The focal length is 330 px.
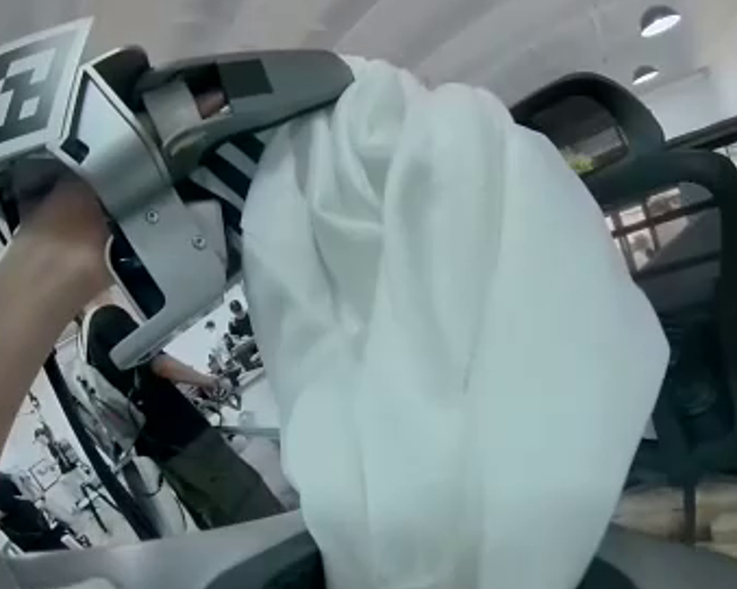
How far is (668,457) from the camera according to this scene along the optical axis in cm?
45.3

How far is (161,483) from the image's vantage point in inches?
39.57

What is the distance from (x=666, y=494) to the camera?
640 millimetres

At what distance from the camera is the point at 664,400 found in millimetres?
454

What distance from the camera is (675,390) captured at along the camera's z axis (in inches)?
17.55
